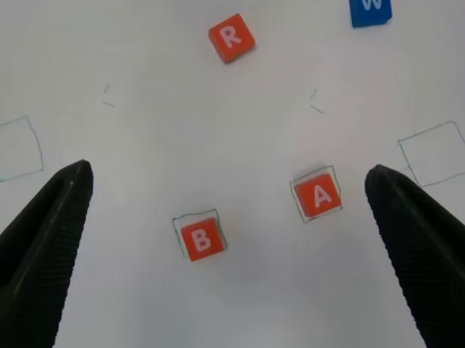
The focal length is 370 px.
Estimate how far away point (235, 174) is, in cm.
32.5
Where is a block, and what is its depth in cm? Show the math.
Location: (231, 36)
Endpoints: (222, 22), (241, 55)
Span in the image = sqrt((241 - 222)^2 + (55 - 22)^2) = 38 px
Actual span: about 3.1 cm
Depth = focal length * actual span / span in the image = 370 * 3.1 / 38 = 30.2 cm
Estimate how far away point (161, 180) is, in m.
0.32
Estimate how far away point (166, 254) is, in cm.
32.2
